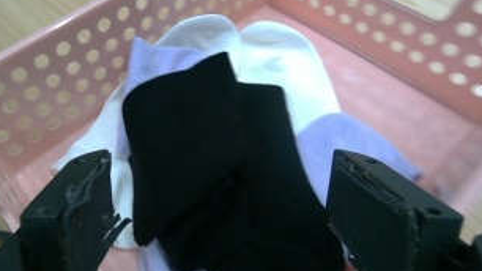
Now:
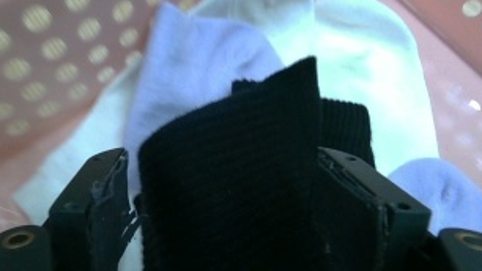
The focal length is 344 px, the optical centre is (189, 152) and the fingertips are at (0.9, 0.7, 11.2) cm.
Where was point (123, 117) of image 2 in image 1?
[120, 114]
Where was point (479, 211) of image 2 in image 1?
[372, 141]
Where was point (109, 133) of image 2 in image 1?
[113, 127]
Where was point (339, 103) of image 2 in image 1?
[261, 85]
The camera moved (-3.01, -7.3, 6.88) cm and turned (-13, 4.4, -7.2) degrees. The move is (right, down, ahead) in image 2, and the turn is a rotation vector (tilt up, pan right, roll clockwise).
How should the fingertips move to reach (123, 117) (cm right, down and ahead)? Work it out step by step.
In image 1: (120, 114)
Lens distortion: small
Without the rotation = (120, 114) rotated by (13, -4.4, 7.2) degrees = (98, 19)
Disparity in y = 19 - 117 = -98 px
Pixels from centre = 19 - 152 = -133 px
Depth = (focal length * move down - pixels from centre * move ahead) / disparity = (344 * (-7.3) - (-133) * 6.88) / (-98) = (-2511.2 - (-915.04)) / (-98) = -1596.16 / (-98) = 16.3 cm
Right of the camera = (x - centre x) * depth / focal length = (123 - 189) * 16.3 / 344 = -3.1 cm
Down from the camera = (y - centre y) * depth / focal length = (117 - 152) * 16.3 / 344 = -1.7 cm
Offset = (right, down, depth) - fingertips = (-3.1, -1.7, 16.3) - (0.9, 0.7, 11.2) = (-4.0, -2.4, 5.1) cm
Between the fingers? no
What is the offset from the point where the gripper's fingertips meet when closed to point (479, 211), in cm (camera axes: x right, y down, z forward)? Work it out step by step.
In image 1: (372, 141)
Lens distortion: small
Without the rotation = (372, 141) rotated by (13, -4.4, 7.2) degrees = (348, 85)
Disparity in x = 348 - 479 = -131 px
Pixels from centre = 348 - 189 = 159 px
Depth = (focal length * move right - pixels from centre * move ahead) / disparity = (344 * (-3.01) - 159 * 6.88) / (-131) = (-1035.44 - 1093.92) / (-131) = -2129.36 / (-131) = 16.3 cm
Right of the camera: about 13.9 cm
Down from the camera: about 2.9 cm
Offset = (right, down, depth) - fingertips = (13.9, 2.9, 16.3) - (0.9, 0.7, 11.2) = (13.0, 2.2, 5.1) cm
Between the fingers? no
